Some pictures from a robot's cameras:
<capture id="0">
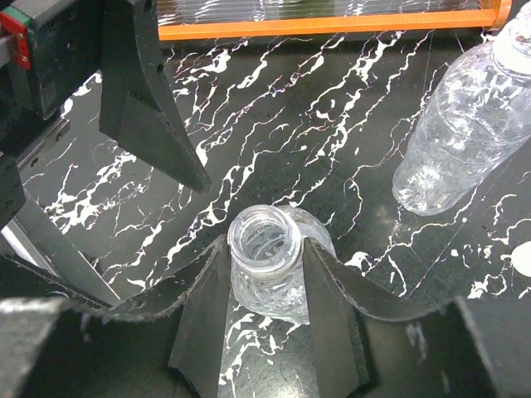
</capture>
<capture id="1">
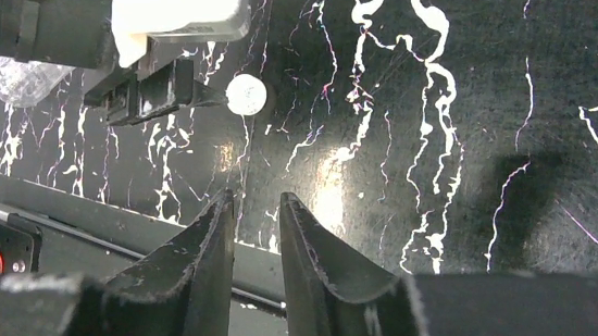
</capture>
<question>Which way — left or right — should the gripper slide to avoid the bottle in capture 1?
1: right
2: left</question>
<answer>1</answer>
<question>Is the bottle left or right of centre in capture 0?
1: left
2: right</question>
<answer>2</answer>
